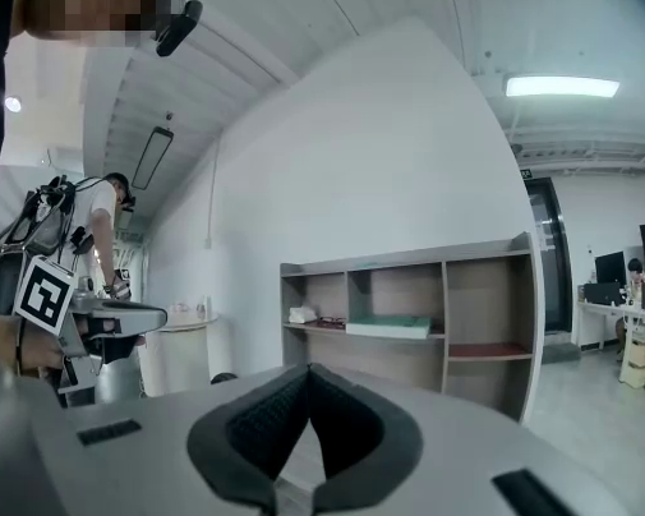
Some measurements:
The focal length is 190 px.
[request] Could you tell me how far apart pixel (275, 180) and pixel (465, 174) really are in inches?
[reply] 37.7 inches
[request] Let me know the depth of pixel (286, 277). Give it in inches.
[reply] 33.0 inches
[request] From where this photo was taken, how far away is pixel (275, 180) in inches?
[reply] 43.4 inches
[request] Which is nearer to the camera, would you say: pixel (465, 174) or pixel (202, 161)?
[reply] Pixel (465, 174)
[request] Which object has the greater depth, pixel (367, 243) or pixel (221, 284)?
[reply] Pixel (221, 284)
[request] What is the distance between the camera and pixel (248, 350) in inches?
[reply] 42.8 inches
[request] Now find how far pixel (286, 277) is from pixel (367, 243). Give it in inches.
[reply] 14.7 inches
